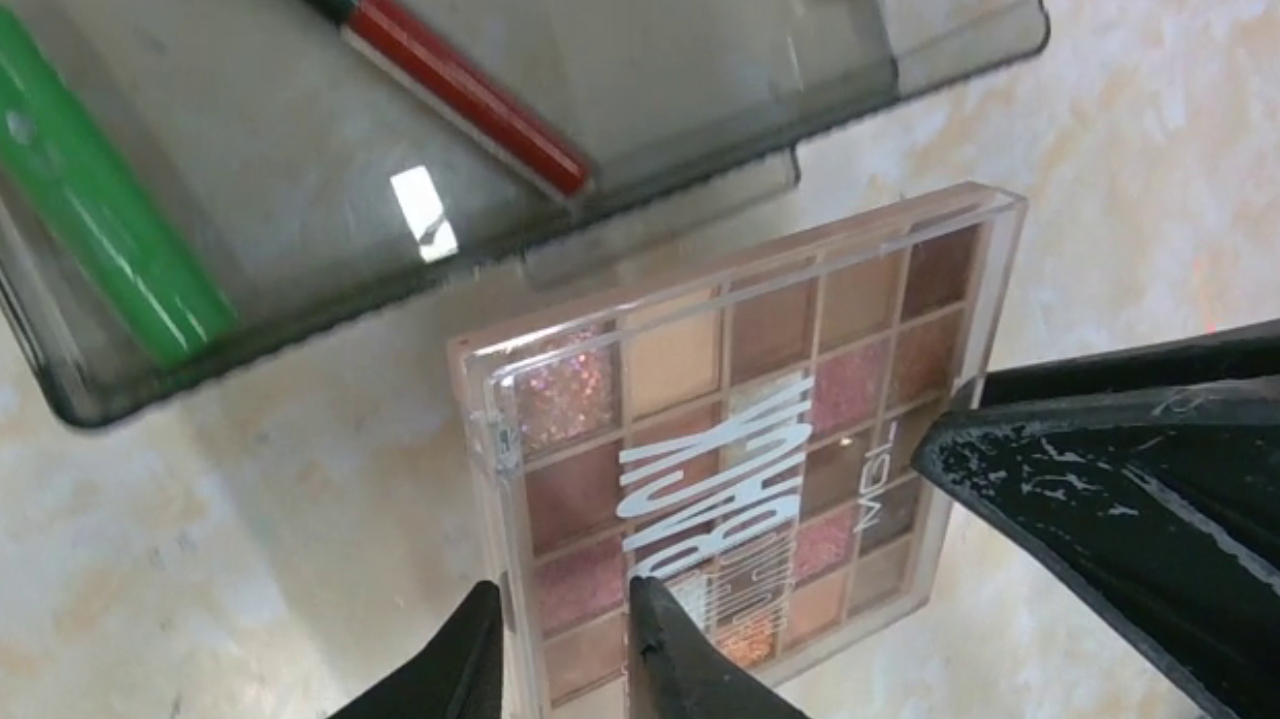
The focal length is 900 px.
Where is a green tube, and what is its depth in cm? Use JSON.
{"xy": [42, 137], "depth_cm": 15.8}
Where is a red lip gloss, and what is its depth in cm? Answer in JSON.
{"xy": [382, 27], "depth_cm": 18.6}
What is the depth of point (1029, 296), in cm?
30.0
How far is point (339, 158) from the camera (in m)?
0.201
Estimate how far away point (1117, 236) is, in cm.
31.4
